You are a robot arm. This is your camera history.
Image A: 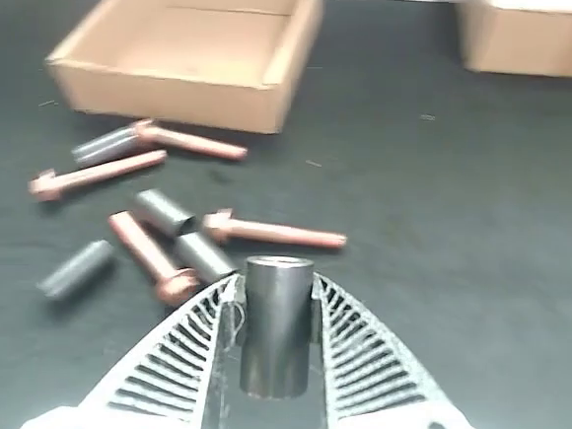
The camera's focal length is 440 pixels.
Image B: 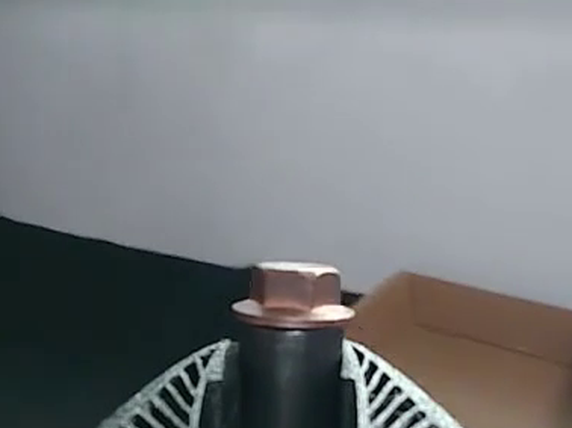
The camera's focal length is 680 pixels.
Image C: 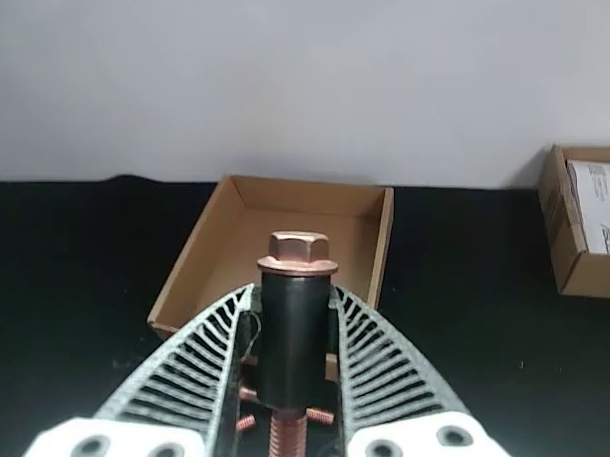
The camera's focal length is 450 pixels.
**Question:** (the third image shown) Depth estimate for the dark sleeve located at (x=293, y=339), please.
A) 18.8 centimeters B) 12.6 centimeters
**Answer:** B

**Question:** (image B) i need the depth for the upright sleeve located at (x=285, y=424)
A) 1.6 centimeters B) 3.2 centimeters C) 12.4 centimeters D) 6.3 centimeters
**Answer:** C

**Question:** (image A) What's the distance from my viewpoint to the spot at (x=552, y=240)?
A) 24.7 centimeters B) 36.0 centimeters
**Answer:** A

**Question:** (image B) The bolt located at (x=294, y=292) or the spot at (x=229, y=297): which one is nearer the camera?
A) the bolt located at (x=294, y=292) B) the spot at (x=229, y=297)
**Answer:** A

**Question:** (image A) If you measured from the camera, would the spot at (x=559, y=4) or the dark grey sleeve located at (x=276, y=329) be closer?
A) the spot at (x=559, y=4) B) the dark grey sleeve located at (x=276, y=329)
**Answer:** B

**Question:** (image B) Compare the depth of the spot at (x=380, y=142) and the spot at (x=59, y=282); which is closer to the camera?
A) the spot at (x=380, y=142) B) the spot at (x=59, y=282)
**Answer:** A

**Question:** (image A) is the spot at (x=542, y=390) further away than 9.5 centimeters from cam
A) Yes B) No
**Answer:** A

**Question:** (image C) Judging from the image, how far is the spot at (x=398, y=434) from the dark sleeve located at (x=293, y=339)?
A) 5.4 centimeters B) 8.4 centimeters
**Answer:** A

